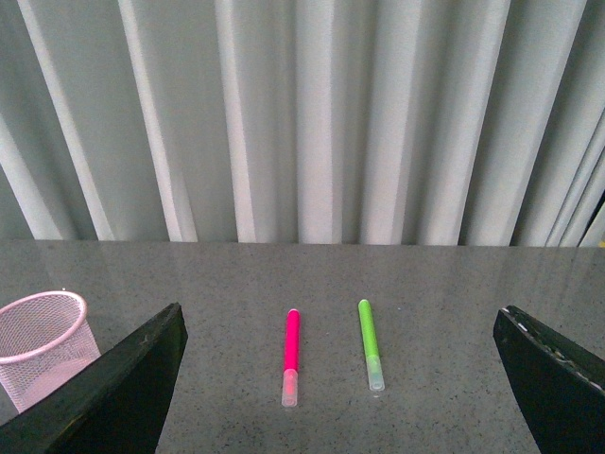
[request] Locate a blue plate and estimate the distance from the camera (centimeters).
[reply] I don't see the blue plate anywhere in the frame.
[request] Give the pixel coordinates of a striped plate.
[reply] I don't see a striped plate.
